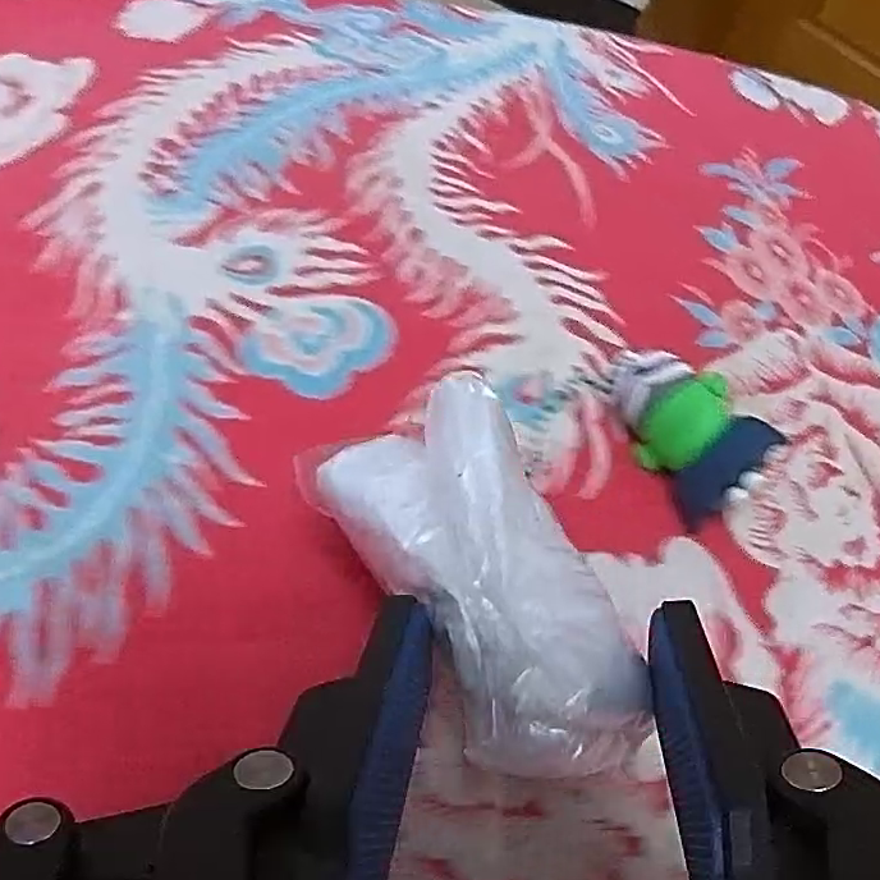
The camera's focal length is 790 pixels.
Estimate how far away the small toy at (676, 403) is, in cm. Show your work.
Actual size ≈ 4.5 cm
Endpoints: (637, 351), (745, 495)
Apparent size = √((745 − 637)² + (495 − 351)²) = 180 px
Distance from the camera = focal length × actual size ÷ apparent size = 790 × 4.5 ÷ 180 = 19.8 cm
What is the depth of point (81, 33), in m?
0.245
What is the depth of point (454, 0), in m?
1.436
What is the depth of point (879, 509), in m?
0.213
